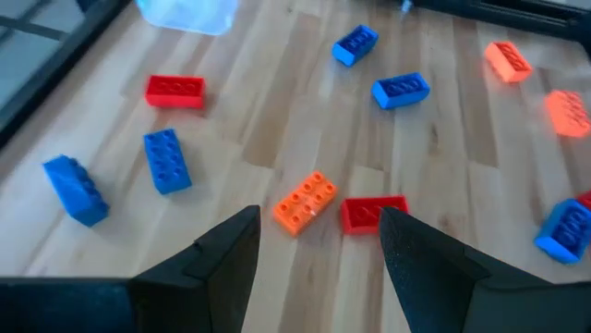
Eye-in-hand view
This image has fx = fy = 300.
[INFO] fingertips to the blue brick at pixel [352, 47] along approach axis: 35.1 cm
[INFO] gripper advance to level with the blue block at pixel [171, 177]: 17.4 cm
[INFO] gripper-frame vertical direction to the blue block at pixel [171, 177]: Down
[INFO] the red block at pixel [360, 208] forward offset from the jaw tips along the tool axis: 16.8 cm
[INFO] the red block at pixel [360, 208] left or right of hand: Right
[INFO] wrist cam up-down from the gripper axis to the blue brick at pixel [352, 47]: 7.2 cm up
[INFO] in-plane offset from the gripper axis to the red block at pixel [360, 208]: 5.1 cm right, 8.2 cm down
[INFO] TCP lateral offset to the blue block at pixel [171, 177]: 13.4 cm left
